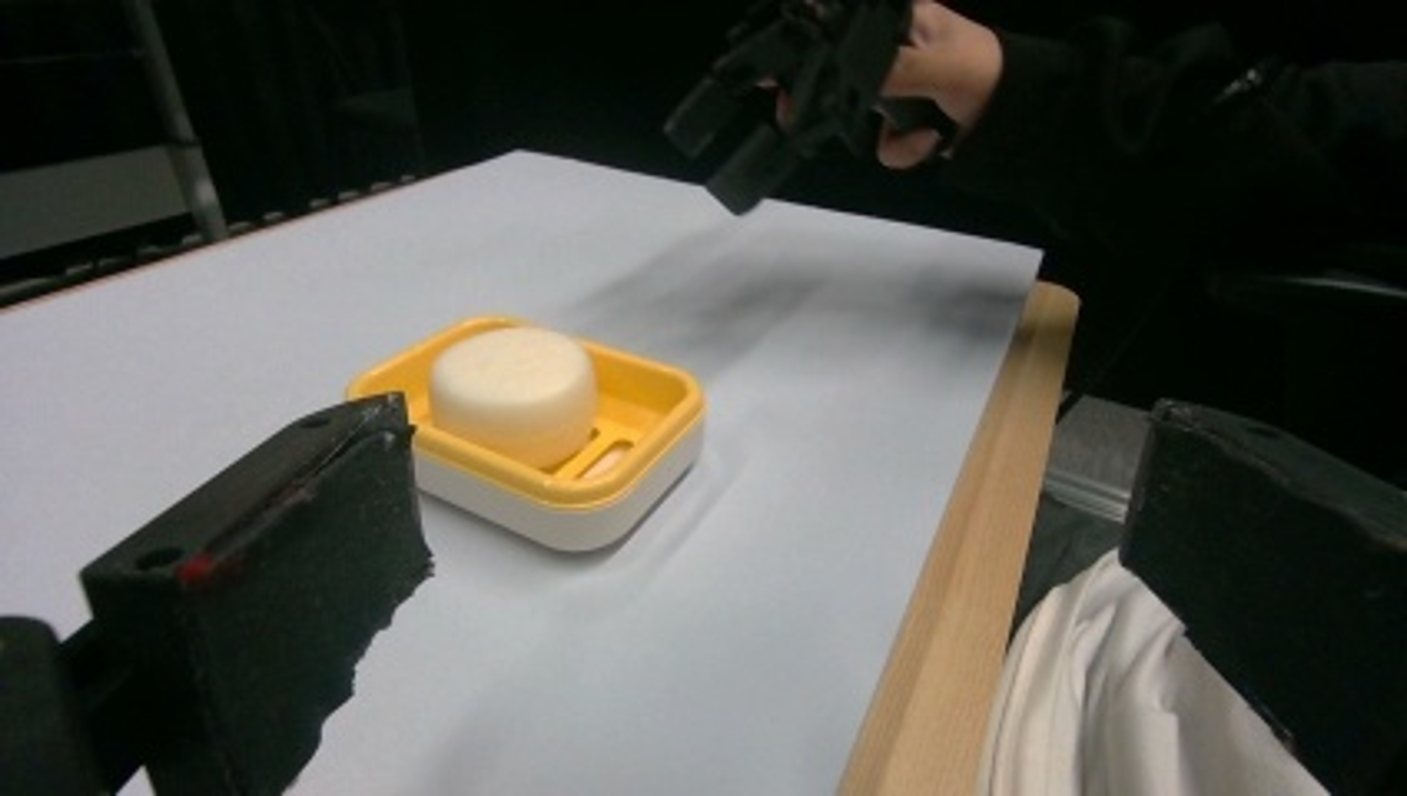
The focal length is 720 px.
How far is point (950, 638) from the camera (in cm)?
26.5
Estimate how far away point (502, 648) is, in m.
0.229
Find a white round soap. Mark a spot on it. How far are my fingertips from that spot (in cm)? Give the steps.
Where the fingertips would meet: pixel (765, 446), depth ≈ 11.4 cm
White round soap: pixel (516, 373), depth ≈ 28.1 cm
Ahead = object depth - fingertip depth = 28.1 - 11.4 = 16.7 cm
Right of the fingertips ≈ -8.3 cm
Down from the fingertips ≈ -1.7 cm
Distance = √(ahead² + right² + down²) = √(16.7² + (-8.3)² + (-1.7)²) = 18.7 cm
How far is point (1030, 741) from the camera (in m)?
0.243
